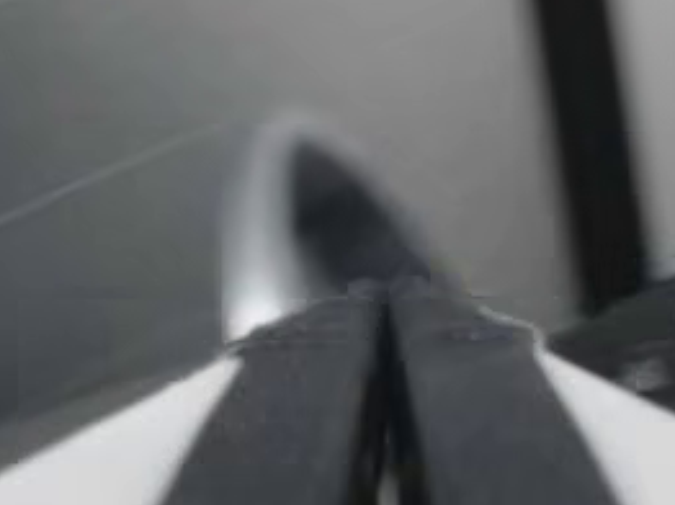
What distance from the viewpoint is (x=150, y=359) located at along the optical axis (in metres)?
0.407

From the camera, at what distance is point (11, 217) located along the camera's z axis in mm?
374

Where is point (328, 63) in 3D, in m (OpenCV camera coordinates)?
(-0.002, -0.048, 0.416)

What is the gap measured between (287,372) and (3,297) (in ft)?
0.958

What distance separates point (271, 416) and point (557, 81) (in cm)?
38.4

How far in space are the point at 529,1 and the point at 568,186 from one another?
0.189 feet

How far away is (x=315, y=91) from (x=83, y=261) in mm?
74

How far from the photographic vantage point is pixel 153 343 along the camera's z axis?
1.334 feet

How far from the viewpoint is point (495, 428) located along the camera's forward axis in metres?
0.083

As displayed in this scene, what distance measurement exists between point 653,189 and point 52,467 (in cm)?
42.5

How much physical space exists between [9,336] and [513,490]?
1.044 ft

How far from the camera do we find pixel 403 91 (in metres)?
0.433

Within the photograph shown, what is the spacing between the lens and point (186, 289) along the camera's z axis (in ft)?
1.341

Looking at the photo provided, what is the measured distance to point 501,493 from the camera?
74 mm

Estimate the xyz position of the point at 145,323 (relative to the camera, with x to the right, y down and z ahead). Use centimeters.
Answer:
(-4.7, 1.7, 40.3)

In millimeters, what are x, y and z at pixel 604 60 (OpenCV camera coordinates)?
(75, -54, 461)

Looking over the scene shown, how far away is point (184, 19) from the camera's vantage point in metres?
0.387

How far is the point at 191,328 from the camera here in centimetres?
41.2
